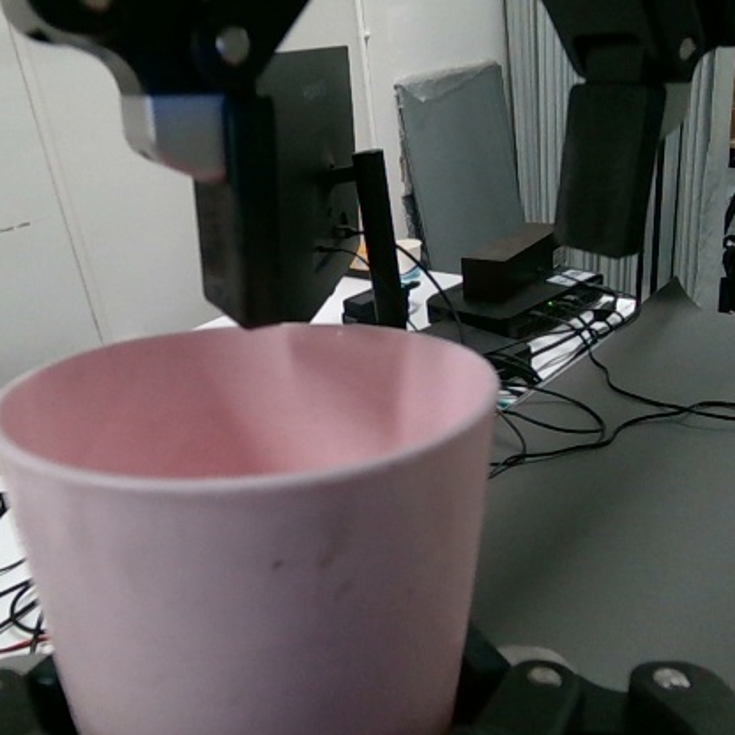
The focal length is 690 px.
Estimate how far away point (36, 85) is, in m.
2.072
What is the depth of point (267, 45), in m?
0.143
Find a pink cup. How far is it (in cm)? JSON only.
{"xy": [250, 506], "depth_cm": 8.2}
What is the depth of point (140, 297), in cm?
245.1
